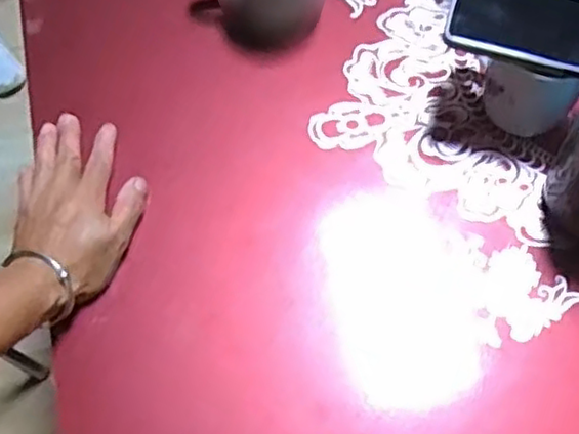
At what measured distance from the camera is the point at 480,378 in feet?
1.552

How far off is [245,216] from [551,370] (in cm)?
24.8

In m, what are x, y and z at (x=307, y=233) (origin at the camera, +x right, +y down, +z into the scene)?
(0.014, 0.013, 0.518)

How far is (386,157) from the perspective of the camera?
556mm

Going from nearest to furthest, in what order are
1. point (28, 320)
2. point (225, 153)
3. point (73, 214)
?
1. point (28, 320)
2. point (73, 214)
3. point (225, 153)

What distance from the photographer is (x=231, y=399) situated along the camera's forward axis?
18.34 inches

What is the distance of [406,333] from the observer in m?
0.485

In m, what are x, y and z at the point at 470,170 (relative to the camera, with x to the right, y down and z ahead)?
(0.146, -0.037, 0.549)

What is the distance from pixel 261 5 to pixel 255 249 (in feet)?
0.741

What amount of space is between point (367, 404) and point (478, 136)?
243mm

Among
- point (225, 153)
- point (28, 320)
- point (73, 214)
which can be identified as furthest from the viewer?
point (225, 153)

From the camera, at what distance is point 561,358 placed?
47.6 cm

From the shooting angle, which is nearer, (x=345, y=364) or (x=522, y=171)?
(x=345, y=364)

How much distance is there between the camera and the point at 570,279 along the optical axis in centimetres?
50.2

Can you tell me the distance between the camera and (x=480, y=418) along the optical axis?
46.0 cm

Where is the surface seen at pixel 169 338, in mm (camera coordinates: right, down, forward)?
(-83, 84, 488)

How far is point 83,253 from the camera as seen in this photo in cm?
48.9

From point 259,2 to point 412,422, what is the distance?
370 mm

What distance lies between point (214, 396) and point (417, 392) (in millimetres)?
136

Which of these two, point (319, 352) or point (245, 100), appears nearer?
point (319, 352)

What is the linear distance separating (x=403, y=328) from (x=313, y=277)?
73 millimetres

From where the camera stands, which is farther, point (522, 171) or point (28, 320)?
point (522, 171)

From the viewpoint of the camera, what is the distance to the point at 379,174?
548 millimetres
